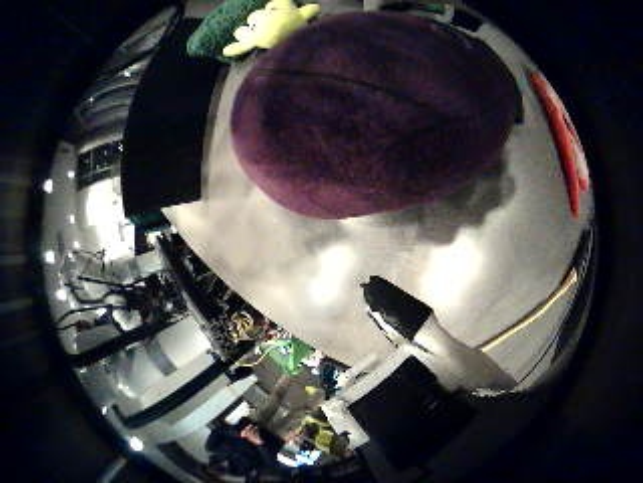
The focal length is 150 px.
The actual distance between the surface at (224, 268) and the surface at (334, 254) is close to 21.9 cm.
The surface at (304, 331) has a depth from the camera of 17.7 cm.
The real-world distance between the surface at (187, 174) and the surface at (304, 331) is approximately 29.8 cm.
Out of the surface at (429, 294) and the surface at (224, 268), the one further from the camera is the surface at (224, 268).
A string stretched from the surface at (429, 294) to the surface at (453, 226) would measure 5.4 cm.
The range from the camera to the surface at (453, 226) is 7.9 cm.
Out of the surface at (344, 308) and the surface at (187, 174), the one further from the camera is the surface at (187, 174).
